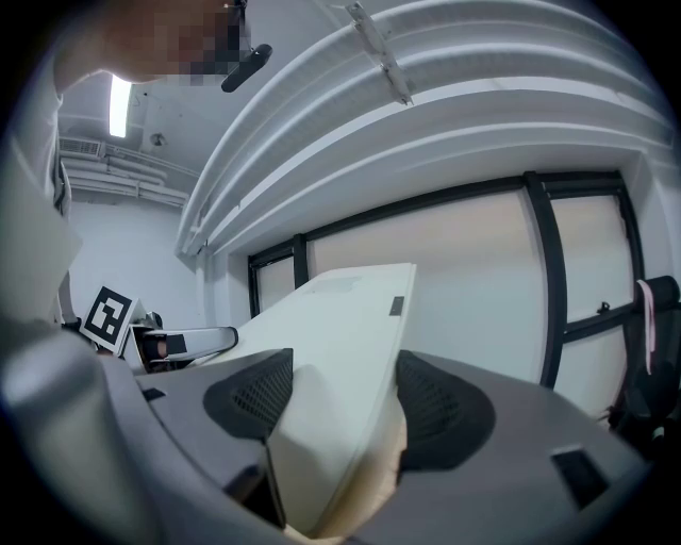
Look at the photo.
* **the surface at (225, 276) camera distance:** 1.593 metres
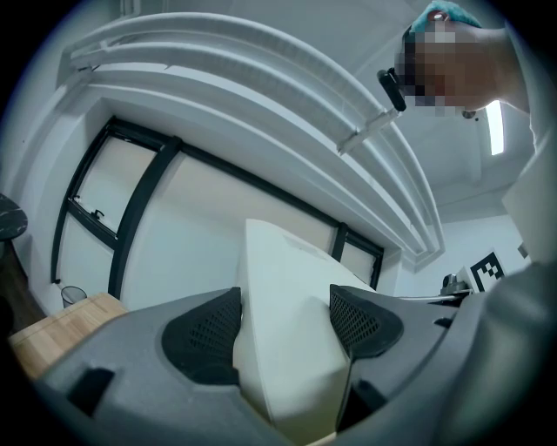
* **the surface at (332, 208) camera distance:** 1.055 metres
